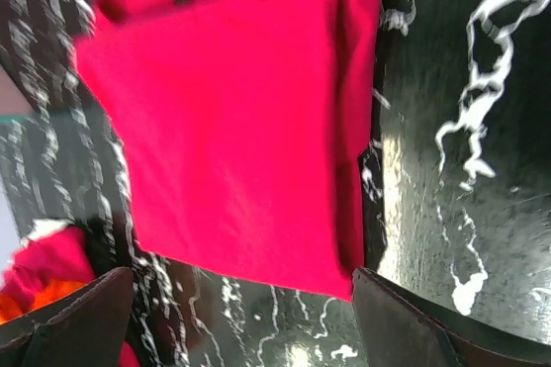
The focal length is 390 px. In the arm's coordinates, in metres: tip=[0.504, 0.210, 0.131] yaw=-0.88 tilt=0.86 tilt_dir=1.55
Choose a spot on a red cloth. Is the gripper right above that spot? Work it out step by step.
Red cloth: pixel (234, 91)
Where the gripper would land: (370, 205)
Error right in the picture ≈ -0.075 m
Error up in the picture ≈ 0.065 m
Picture right, in the arm's axes = (cos(yaw), sin(yaw)) = (cos(-0.88), sin(-0.88)) = (0.637, -0.771)
Picture up, in the arm's axes = (-sin(yaw), cos(yaw)) = (0.771, 0.637)
Move = error right × picture right + error up × picture up = -0.075 × (0.637, -0.771) + 0.065 × (0.771, 0.637) = (0.002, 0.099) m
New position = tip + move = (0.504, 0.210) + (0.002, 0.099) = (0.506, 0.309) m
Length of the move = √(0.002² + 0.099²) = 0.099 m
Lined up (within 0.02 m)? 0.099 ≥ 0.02, so no
